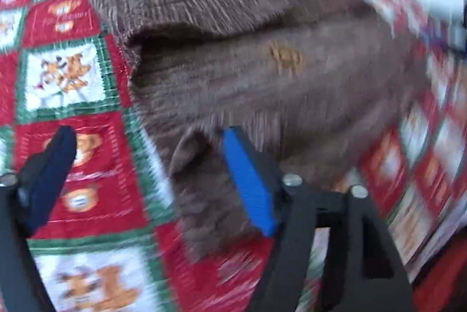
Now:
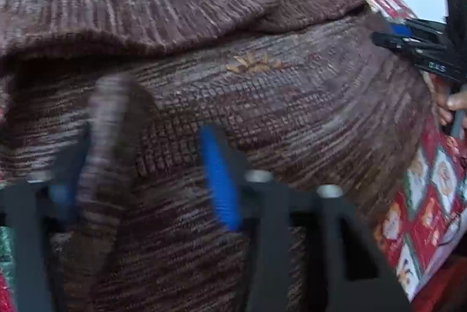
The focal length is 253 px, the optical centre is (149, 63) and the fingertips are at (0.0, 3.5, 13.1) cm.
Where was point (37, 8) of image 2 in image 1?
[141, 11]
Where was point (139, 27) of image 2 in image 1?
[207, 23]
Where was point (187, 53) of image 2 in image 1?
[236, 39]
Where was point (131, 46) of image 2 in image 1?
[204, 33]
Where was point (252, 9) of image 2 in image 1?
[276, 12]
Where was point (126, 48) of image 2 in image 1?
[202, 34]
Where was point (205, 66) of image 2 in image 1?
[248, 46]
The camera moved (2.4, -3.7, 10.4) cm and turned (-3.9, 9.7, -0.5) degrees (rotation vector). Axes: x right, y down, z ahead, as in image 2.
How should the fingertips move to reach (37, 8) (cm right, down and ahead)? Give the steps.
Match in image 1: (141, 11)
Lens distortion: too large to triangulate
Depth by eye ~ 16.1 cm
Right of the camera ~ -7.8 cm
Down from the camera ~ -3.8 cm
Offset = (right, down, depth) - fingertips = (-7.8, -3.8, 16.1) - (0.0, 3.5, 13.1) = (-7.8, -7.3, 3.0) cm
Would the fingertips close on that exact spot? no
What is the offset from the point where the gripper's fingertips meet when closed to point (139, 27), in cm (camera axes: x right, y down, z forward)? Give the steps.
Match in image 1: (207, 23)
Lens distortion: small
Without the rotation = (207, 23) rotated by (3.9, -9.7, 0.5) degrees = (164, 7)
Shift in x = 164 - 139 = 25 px
Pixels from centre = 164 - 149 = 15 px
Depth = (focal length * move right - pixels from centre * move ahead) / shift = (253 * 2.4 - 15 * 10.4) / 25 = (607.2 - 156) / 25 = 451.2 / 25 = 18.0 cm
Right of the camera = (x - centre x) * depth / focal length = (139 - 149) * 18.0 / 253 = -0.7 cm
Down from the camera = (y - centre y) * depth / focal length = (27 - 63) * 18.0 / 253 = -2.6 cm
Offset = (right, down, depth) - fingertips = (-0.7, -2.6, 18.0) - (0.0, 3.5, 13.1) = (-0.7, -6.1, 4.9) cm
Would the fingertips close on that exact spot? no
